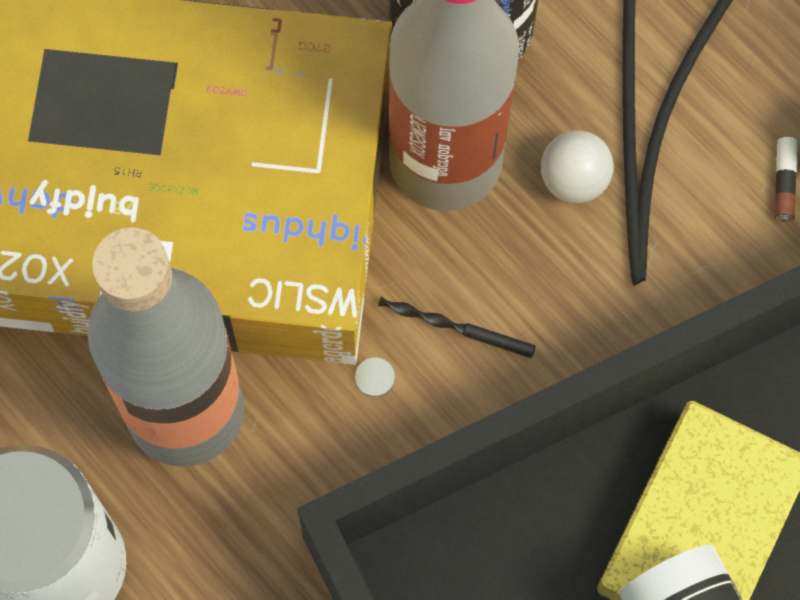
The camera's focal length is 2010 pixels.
camera-to-ball at 577,166 distance:
1.023 meters.
camera-to-bottle at 163,352 distance:
0.856 meters.
camera-to-pixel 199,255 distance:
0.980 meters.
camera-to-pixel 16,142 distance:
0.998 meters.
camera-to-pixel 596,195 distance:
1.036 meters.
